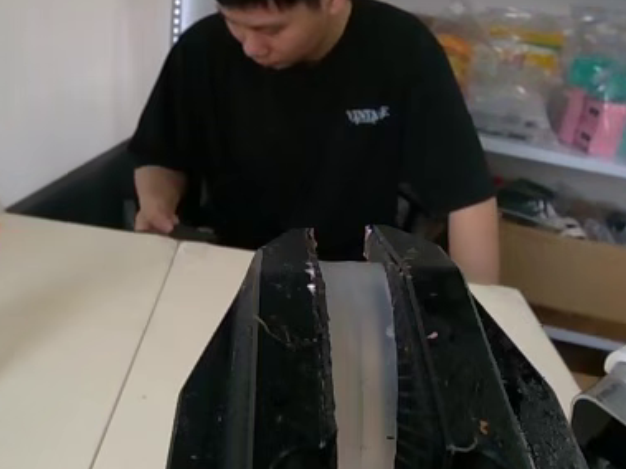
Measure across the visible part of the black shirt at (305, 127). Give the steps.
Physical size ~ 44.9 cm
Endpoints: (193, 176), (448, 66)
Apparent size = sqrt((448 - 193)**2 + (176 - 66)**2) = 278 px
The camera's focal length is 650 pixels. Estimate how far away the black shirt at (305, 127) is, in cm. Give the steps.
Depth = focal length * physical size / apparent size = 650 * 44.9 / 278 = 105.0 cm
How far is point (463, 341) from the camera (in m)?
0.071
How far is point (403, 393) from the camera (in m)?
0.073
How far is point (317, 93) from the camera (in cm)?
96.7
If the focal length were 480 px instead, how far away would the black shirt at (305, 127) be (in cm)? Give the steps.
Depth = focal length * physical size / apparent size = 480 * 44.9 / 278 = 77.5 cm
